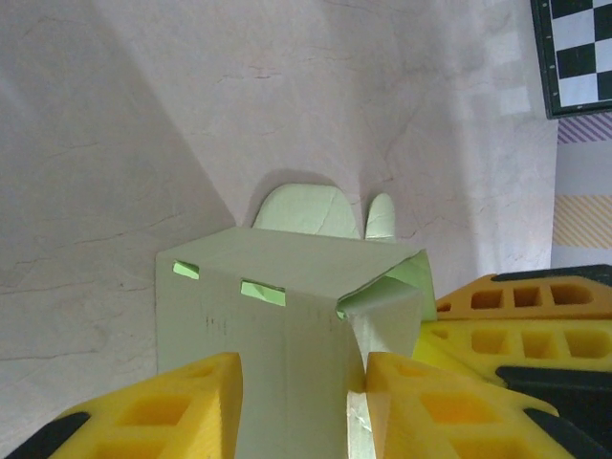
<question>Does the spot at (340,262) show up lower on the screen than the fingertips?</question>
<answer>no</answer>
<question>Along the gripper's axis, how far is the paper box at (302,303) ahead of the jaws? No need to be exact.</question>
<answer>1 centimetre</answer>
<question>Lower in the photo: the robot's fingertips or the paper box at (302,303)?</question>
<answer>the robot's fingertips</answer>
